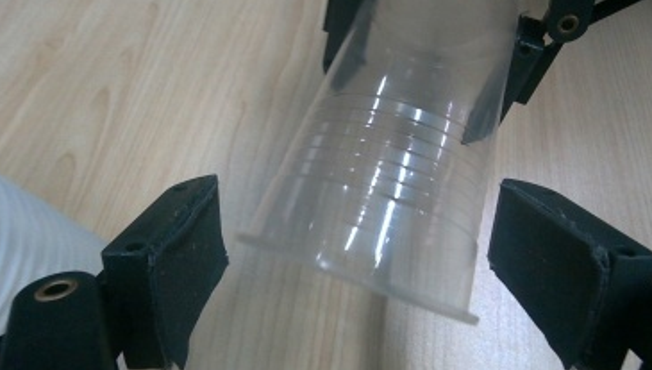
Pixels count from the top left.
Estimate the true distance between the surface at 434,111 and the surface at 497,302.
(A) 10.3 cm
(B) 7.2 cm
A

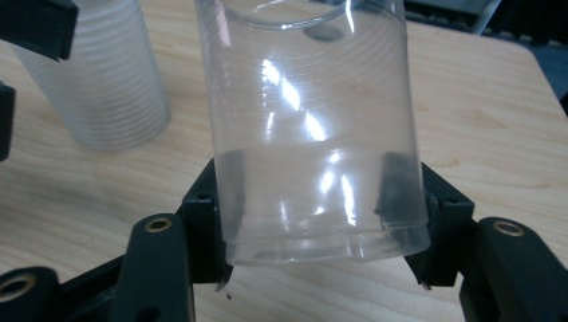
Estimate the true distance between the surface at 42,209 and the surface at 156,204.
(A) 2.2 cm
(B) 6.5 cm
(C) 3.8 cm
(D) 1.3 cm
B

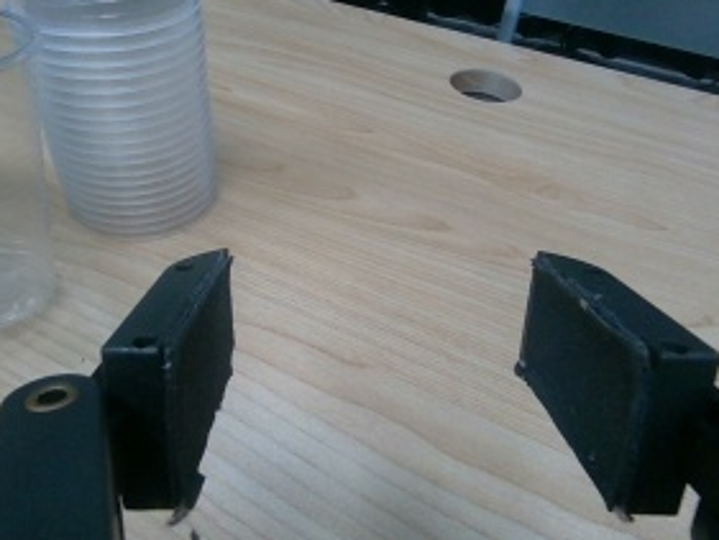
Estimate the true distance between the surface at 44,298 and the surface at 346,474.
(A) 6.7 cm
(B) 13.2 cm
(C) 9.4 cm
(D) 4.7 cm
B

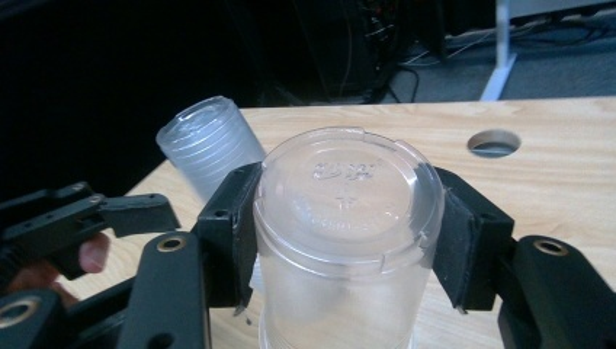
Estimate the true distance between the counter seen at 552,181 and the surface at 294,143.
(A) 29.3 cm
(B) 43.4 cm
A

